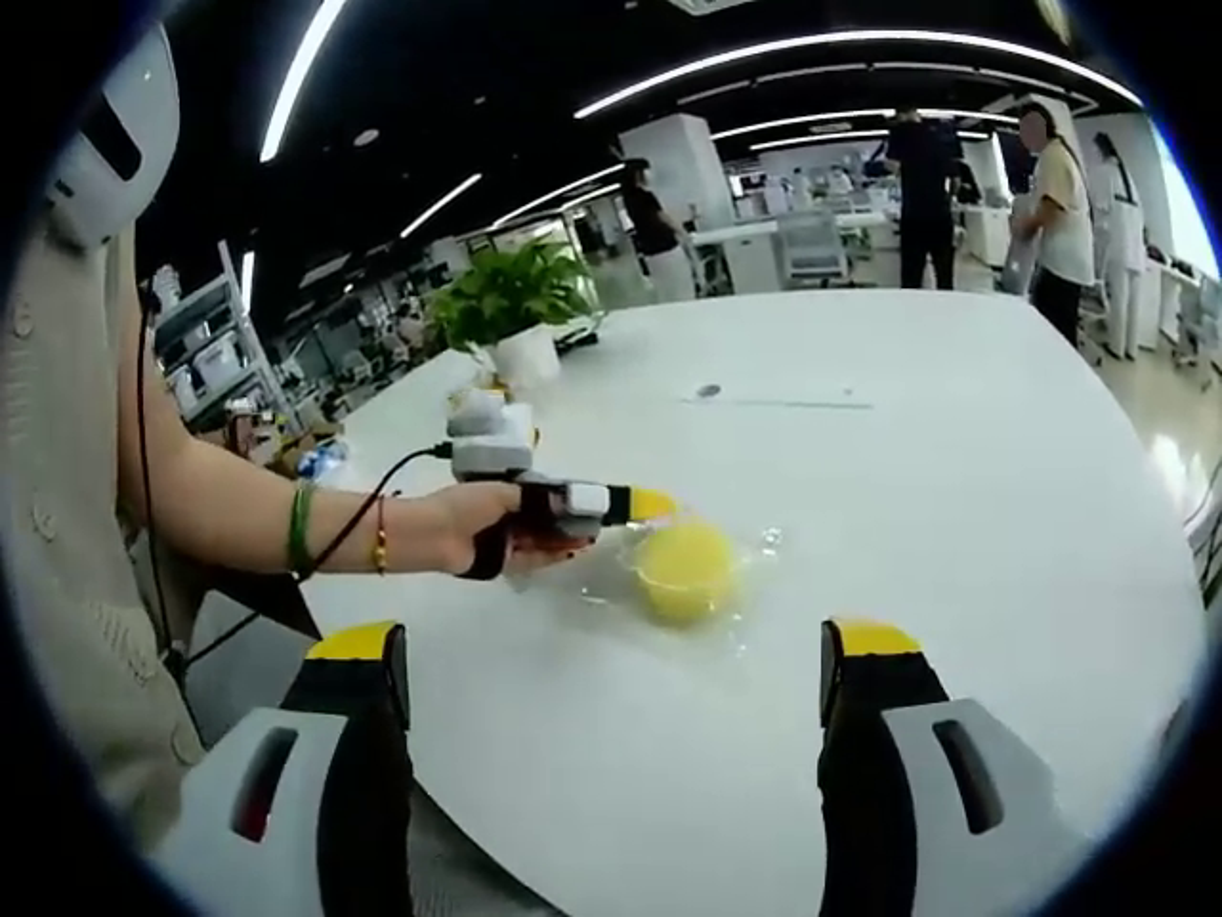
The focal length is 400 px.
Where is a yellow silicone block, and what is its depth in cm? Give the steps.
Position in the image: (684, 562)
Edges: (643, 589), (733, 552)
Apparent span = √((733 − 643)² + (589 − 552)²) = 97 px
Physical span ≈ 7.4 cm
Depth = focal length × physical span ÷ apparent span = 400 × 7.4 ÷ 97 = 30.5 cm
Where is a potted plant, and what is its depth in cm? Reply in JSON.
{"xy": [499, 310], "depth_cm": 71.3}
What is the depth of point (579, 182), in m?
4.83
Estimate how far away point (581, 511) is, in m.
0.30
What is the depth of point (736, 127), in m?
4.46
